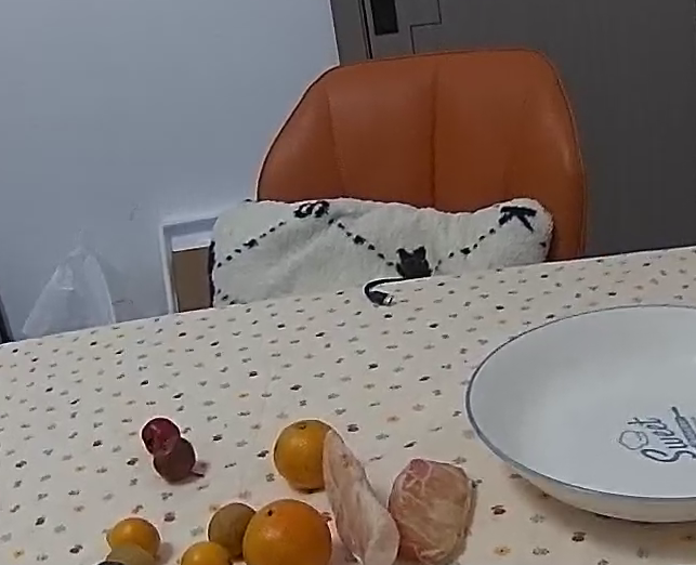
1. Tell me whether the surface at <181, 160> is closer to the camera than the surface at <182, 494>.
No
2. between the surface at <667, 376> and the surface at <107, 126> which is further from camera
The surface at <107, 126> is the more distant one.
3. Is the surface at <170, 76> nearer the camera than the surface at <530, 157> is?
No
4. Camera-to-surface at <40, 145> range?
1.95 m or so.
